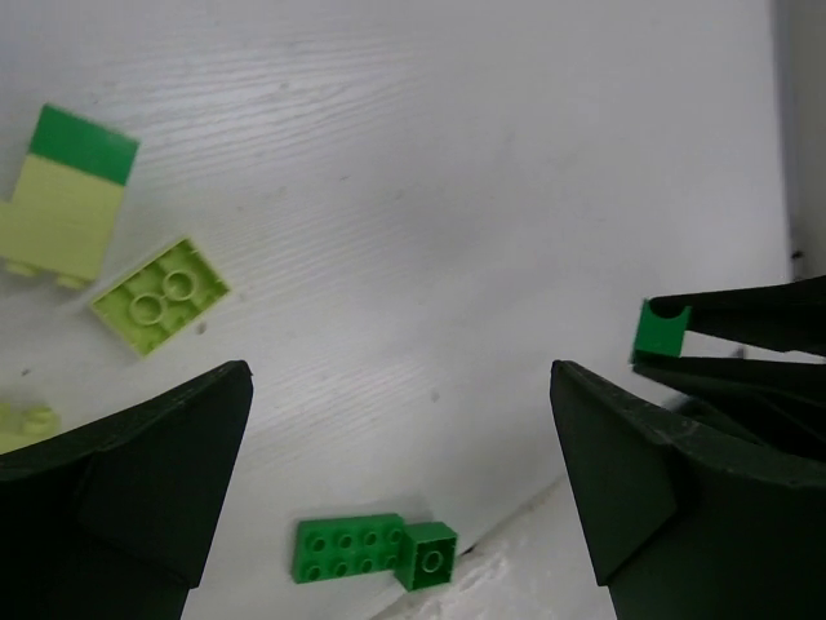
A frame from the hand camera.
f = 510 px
> In a top-to-bottom list of what's in the photo, would the lime brick near (173, 289) be placed ahead of the green brick near (67, 138)?
No.
> From the camera's view, to sweep the green brick near (67, 138) away from the gripper, do you sweep to the left?
Yes.
